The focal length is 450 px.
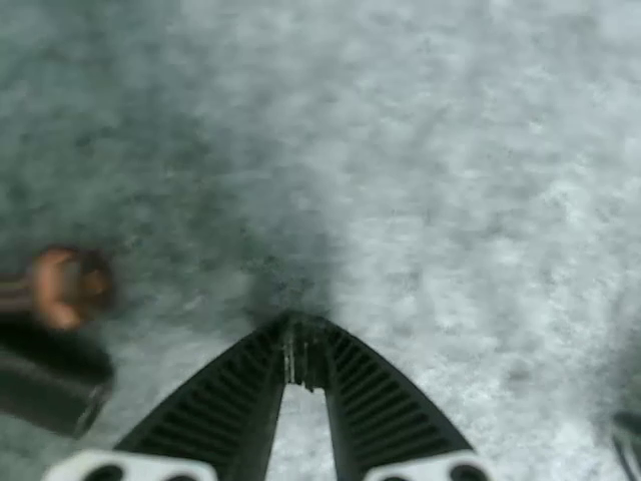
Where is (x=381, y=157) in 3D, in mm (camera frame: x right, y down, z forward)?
(18, -31, 170)

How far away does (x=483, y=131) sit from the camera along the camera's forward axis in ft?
0.55

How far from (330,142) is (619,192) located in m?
0.11

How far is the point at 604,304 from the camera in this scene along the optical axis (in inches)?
6.85

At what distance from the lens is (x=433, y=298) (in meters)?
0.17

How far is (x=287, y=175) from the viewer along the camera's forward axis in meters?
0.17

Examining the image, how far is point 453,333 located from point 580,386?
5.4cm

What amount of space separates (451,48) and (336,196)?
68 mm

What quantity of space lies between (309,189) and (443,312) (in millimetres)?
70

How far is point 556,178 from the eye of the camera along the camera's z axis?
0.17 meters

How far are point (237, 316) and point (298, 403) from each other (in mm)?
41

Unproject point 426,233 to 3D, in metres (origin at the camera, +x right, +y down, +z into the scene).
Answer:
(0.036, -0.003, 0.173)

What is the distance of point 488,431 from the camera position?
0.18m

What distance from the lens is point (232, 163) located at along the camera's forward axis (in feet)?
0.56

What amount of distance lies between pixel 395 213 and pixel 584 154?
0.07 m

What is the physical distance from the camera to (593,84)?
0.17 m

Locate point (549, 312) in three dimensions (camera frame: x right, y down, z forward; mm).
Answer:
(83, 27, 175)

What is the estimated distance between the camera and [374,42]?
0.16 meters
